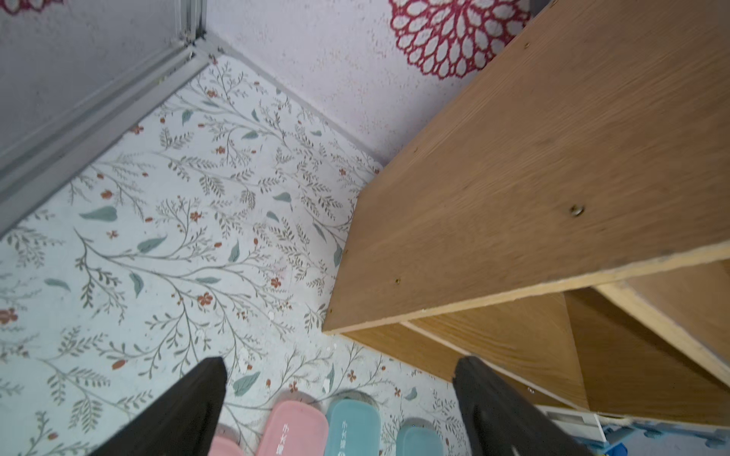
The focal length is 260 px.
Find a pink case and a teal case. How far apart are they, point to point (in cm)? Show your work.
Pink case: at (297, 428), depth ≈ 29.4 cm
Teal case: at (353, 439), depth ≈ 31.7 cm
Gap in the image plane ≈ 7.1 cm
Depth gap = 31.7 - 29.4 = 2.3 cm
Straight-line distance = √(gap in the image plane² + depth gap²) = √(7.1² + 2.3²) = 7.5 cm
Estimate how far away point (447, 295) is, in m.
0.190
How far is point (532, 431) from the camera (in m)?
0.061
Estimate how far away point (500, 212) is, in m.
0.180
